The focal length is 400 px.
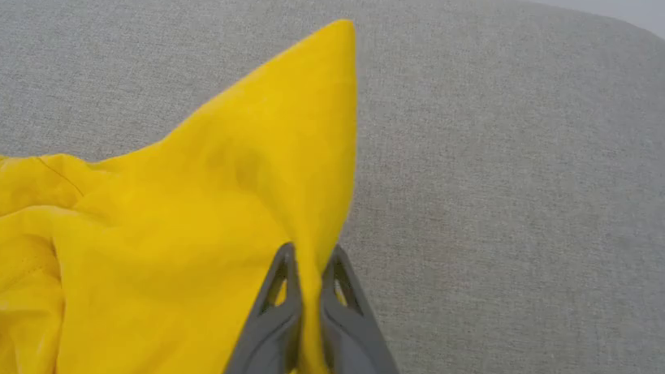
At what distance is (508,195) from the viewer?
0.852 ft

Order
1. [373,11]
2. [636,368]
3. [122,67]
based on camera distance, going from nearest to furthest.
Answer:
[636,368] → [122,67] → [373,11]

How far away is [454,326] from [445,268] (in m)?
0.032

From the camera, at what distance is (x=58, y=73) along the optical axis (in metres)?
0.274

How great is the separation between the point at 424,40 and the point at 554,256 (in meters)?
0.191

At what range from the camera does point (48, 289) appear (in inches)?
6.35

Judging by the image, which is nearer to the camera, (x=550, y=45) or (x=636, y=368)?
(x=636, y=368)

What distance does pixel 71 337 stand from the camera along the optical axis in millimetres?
152

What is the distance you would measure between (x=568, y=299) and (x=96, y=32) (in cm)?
37.1

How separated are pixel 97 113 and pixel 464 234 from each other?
24.7 cm

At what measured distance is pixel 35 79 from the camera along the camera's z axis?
27.0 centimetres

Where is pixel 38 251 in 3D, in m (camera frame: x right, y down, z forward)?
(-0.131, 0.028, 0.168)

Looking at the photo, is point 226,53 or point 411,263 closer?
point 411,263

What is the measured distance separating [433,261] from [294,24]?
214 mm

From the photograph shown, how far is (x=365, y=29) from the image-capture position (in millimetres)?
327

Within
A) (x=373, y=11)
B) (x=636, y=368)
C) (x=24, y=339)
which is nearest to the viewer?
(x=24, y=339)

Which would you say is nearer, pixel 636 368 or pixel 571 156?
pixel 636 368

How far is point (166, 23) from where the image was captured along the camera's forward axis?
311mm

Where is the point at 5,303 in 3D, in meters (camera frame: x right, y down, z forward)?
(-0.135, 0.048, 0.154)

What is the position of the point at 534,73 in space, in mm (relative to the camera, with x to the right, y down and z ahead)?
(158, -89, 324)

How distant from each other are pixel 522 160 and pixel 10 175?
0.301 metres

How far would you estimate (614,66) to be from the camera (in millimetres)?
346

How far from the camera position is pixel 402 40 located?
0.325 meters
